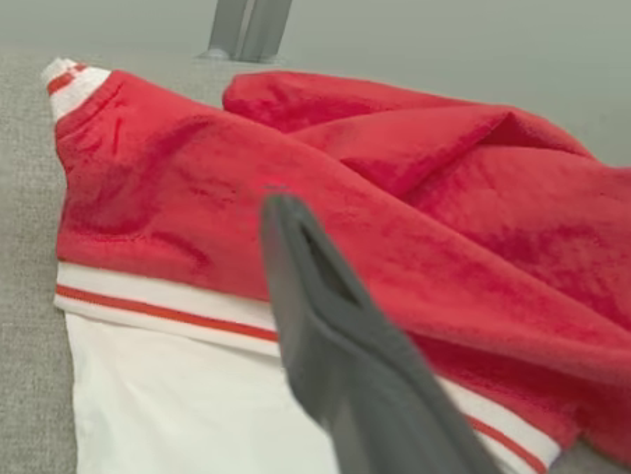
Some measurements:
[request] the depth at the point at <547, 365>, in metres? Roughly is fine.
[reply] Approximately 0.22 m.
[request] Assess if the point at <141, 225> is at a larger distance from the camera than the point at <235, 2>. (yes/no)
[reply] No.
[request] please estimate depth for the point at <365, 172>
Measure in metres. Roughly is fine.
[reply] Approximately 0.25 m.
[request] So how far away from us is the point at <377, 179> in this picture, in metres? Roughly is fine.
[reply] Approximately 0.25 m.
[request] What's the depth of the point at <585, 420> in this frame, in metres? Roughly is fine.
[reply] Approximately 0.24 m.
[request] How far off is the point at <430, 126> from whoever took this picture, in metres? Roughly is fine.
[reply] Approximately 0.26 m.
